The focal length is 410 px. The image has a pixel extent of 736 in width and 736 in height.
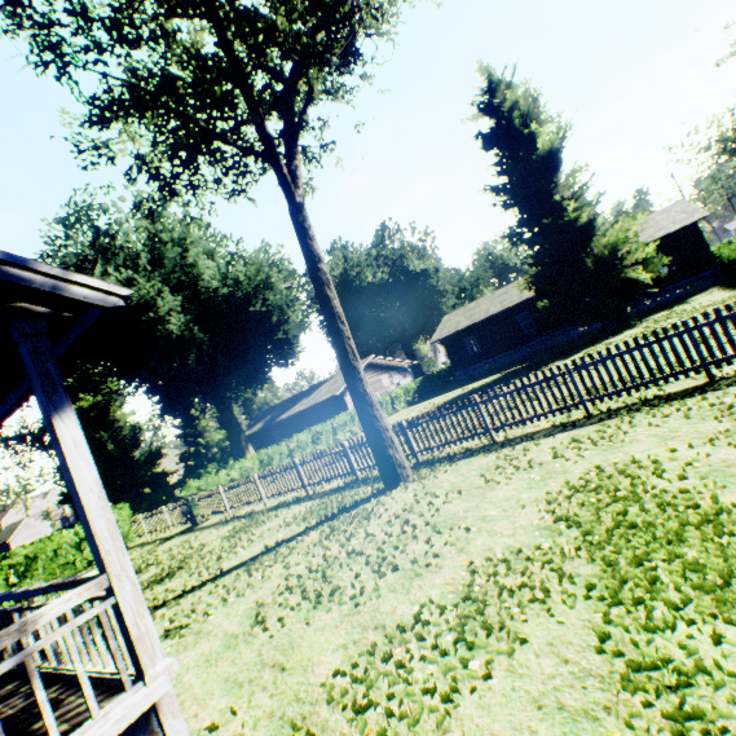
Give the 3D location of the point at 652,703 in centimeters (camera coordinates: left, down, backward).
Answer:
(-187, 220, -277)

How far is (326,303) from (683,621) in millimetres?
9807

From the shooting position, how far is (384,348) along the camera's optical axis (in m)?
61.8

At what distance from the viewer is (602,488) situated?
19.4ft

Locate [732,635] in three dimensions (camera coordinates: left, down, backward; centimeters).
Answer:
(-261, 192, -300)

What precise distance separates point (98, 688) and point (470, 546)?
458cm

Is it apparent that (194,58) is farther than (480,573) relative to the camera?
Yes

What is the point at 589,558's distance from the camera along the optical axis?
14.8 feet

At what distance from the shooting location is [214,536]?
50.3 ft

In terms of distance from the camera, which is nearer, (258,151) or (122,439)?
(258,151)

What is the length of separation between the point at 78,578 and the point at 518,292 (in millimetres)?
35946

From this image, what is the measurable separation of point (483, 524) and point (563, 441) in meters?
3.46

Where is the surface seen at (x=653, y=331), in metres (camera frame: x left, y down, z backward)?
(-6.38, -0.82, -9.21)

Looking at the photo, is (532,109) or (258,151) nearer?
(258,151)

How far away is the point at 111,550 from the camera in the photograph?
3.73 meters

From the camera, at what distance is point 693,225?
27719 mm

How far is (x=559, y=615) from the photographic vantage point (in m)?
3.94

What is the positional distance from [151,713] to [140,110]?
10.8 m

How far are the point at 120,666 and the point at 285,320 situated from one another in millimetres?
30433

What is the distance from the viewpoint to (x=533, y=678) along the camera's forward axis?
133 inches

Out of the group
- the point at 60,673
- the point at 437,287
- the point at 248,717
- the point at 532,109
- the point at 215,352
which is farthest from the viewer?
the point at 437,287

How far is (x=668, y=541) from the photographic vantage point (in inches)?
167

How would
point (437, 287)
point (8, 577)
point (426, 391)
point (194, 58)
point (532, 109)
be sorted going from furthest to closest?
point (437, 287) → point (426, 391) → point (532, 109) → point (8, 577) → point (194, 58)
